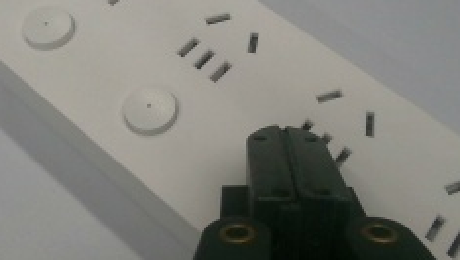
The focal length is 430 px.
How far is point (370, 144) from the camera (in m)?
0.115
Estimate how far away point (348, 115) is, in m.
0.119
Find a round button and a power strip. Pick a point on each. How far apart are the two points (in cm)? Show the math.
Round button: pixel (50, 24), depth: about 12.5 cm
Power strip: pixel (156, 64), depth: about 12.3 cm
Gap across the image: about 3.4 cm
Depth gap = 12.5 - 12.3 = 0.2 cm
Straight-line distance = sqrt(gap across the image^2 + depth gap^2) = sqrt(3.4^2 + 0.2^2) = 3.4 cm
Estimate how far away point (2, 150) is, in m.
0.143
